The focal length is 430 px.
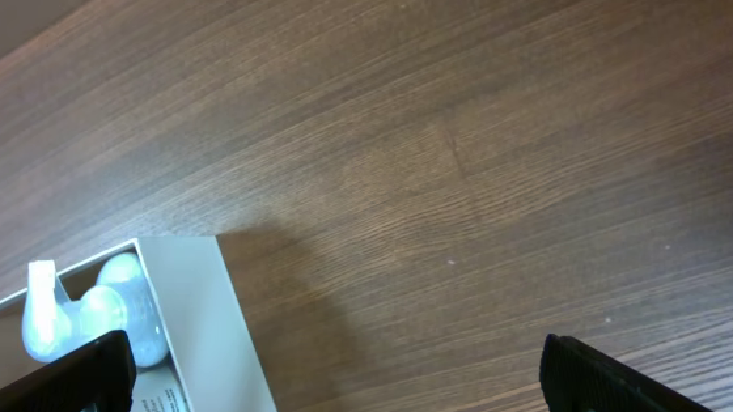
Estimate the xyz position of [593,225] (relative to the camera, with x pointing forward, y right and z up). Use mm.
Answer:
(330, 173, -15)

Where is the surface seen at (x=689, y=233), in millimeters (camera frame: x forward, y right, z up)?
(317, 235, -20)

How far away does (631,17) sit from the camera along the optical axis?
33.3 centimetres

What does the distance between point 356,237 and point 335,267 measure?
0.032m

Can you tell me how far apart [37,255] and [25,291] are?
14.5 centimetres

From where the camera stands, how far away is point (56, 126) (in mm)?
440

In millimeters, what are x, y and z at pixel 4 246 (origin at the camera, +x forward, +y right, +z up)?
(445, -396, -45)

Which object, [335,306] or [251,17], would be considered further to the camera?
[251,17]

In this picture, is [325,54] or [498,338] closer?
[498,338]

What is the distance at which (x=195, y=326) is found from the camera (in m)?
0.316

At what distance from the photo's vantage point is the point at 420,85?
363 mm

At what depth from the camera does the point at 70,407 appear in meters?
0.071

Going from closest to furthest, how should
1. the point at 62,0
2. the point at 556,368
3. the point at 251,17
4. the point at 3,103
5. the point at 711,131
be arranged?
the point at 556,368 → the point at 711,131 → the point at 251,17 → the point at 62,0 → the point at 3,103

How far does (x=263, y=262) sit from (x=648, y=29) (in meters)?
0.366

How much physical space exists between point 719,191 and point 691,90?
0.077 meters

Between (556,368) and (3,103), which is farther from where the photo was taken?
(3,103)

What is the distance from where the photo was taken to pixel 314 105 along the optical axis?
0.381 metres

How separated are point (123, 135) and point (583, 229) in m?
0.433

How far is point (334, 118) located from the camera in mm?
377

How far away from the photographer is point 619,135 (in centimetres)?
33.0

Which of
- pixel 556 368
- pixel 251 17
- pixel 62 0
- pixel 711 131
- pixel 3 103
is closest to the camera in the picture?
pixel 556 368

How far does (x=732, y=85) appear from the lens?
317 mm

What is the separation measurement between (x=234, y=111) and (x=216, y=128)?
2.4 centimetres
